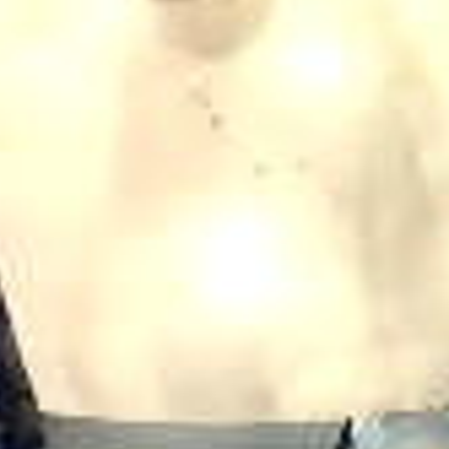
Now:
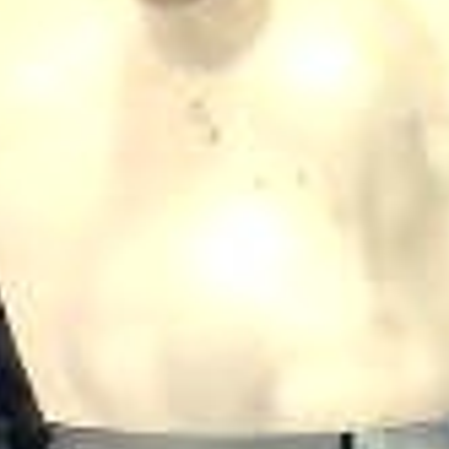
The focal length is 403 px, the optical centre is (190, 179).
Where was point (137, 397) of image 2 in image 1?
[134, 387]
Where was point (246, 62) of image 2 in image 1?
[248, 55]
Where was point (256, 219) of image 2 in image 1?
[256, 208]
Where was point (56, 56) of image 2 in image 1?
[63, 49]
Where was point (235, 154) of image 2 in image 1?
[236, 144]
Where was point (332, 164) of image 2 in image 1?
[331, 155]
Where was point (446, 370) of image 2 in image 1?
[442, 363]
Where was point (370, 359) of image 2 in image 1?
[367, 349]
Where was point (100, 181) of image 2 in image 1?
[102, 170]
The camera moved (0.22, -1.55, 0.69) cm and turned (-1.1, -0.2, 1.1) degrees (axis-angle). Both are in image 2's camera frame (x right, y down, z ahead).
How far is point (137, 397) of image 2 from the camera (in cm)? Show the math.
Match in image 1: (134, 387)
Lens distortion: too large to triangulate
Estimated depth: about 38.3 cm
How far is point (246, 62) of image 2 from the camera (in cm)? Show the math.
Match in image 1: (248, 55)
Lens distortion: small
Without the rotation = (248, 55) rotated by (1.1, 0.2, -1.1) degrees = (247, 45)
Parallax in y = 45 - 62 = -17 px
Pixels from centre = 45 - 179 = -134 px
Depth = (focal length * move down - pixels from centre * move ahead) / parallax = (403 * (-1.55) - (-134) * 0.69) / (-17) = (-624.65 - (-92.46)) / (-17) = -532.19 / (-17) = 31.3 cm
